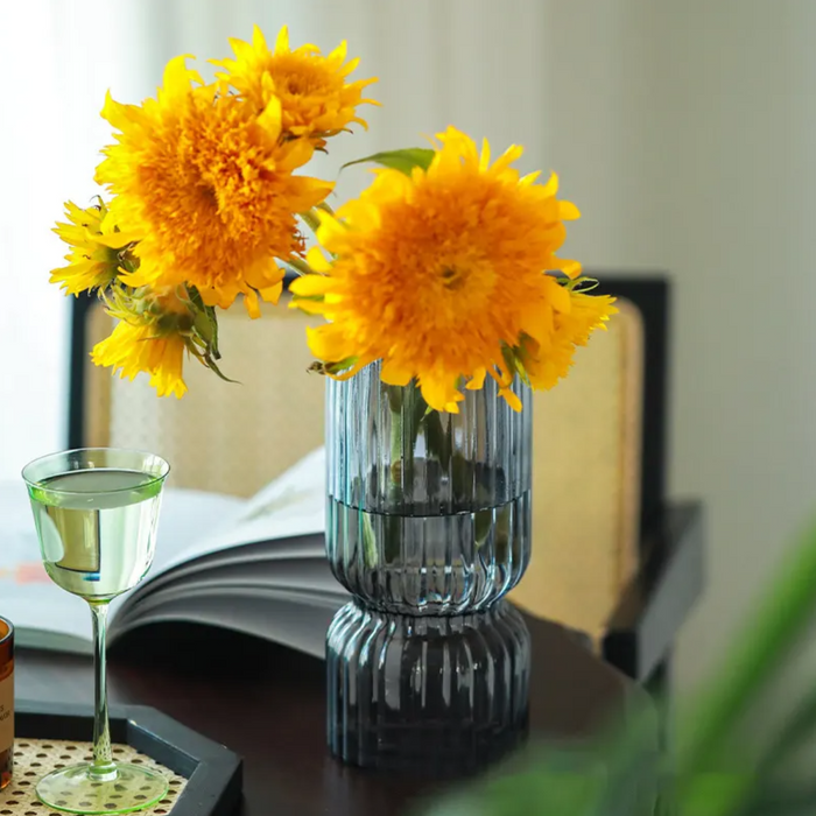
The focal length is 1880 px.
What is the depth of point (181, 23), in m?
1.999
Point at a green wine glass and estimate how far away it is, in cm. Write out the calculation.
Location: (99, 570)
Endpoints: (96, 448), (103, 811)
Size in the image = √((103 − 96)² + (811 − 448)²) = 363 px
Real size ≈ 17.9 cm
Depth = focal length × real size / size in the image = 1880 × 17.9 / 363 = 92.7 cm
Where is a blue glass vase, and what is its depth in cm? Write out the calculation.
Location: (428, 574)
Endpoints: (417, 388), (428, 769)
Size in the image = √((428 − 417)² + (769 − 388)²) = 381 px
Real size ≈ 19.8 cm
Depth = focal length × real size / size in the image = 1880 × 19.8 / 381 = 97.7 cm
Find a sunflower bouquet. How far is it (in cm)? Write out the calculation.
Location: (368, 260)
Endpoints: (98, 181), (611, 307)
Size in the image = √((611 − 98)² + (307 − 181)²) = 528 px
Real size ≈ 23.4 cm
Depth = focal length × real size / size in the image = 1880 × 23.4 / 528 = 83.3 cm
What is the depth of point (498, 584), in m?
0.981
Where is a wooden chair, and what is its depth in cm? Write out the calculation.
Location: (568, 457)
Endpoints: (74, 364), (694, 518)
Size in the image = √((694 − 74)² + (518 − 364)²) = 639 px
Real size ≈ 59.5 cm
Depth = focal length × real size / size in the image = 1880 × 59.5 / 639 = 175.1 cm
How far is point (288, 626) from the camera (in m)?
1.099
